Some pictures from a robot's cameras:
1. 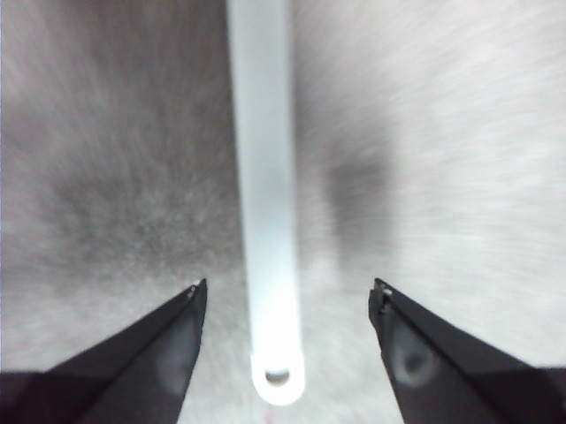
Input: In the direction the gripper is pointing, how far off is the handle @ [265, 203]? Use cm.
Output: 3.4 cm.
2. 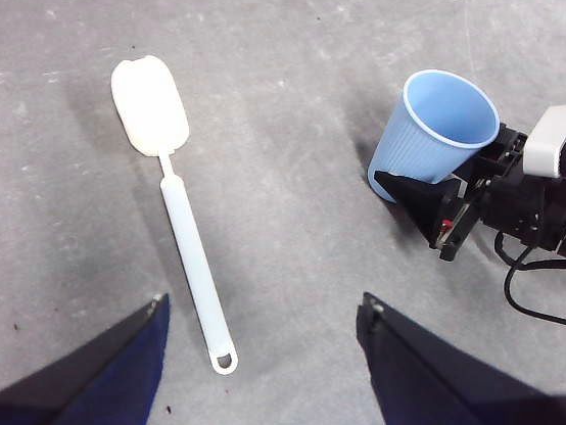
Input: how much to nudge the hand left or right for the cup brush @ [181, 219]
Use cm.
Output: Left 6.9 cm.
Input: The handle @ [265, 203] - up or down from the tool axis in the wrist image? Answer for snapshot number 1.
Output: Up.
